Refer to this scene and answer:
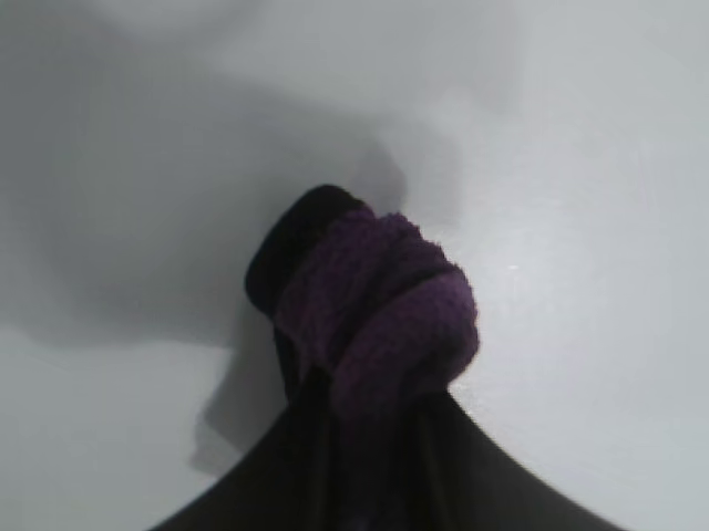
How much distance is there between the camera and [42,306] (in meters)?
0.142

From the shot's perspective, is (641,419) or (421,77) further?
(641,419)

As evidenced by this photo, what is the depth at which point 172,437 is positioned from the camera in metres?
0.157

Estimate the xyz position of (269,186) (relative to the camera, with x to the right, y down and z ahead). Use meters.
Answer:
(-0.022, -0.017, 0.142)

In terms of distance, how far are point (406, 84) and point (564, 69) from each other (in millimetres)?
40

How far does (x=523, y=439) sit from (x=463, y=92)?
0.104 m

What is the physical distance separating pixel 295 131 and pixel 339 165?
1.4 cm

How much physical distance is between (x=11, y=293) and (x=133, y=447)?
5.2 centimetres

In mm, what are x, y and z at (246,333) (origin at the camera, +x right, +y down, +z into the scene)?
(-30, 22, 152)

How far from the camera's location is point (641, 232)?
16.0cm

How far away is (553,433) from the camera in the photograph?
0.174 m

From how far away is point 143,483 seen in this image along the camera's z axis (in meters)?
0.159

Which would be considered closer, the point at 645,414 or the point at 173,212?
the point at 173,212

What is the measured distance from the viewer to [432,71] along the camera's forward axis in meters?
0.139

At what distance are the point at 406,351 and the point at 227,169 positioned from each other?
6.9 centimetres

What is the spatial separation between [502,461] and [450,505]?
0.047 feet

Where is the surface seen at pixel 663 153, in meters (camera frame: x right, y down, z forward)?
(0.082, -0.027, 0.154)

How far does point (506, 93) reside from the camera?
142 millimetres

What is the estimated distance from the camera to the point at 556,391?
169 millimetres

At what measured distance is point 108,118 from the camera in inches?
5.22
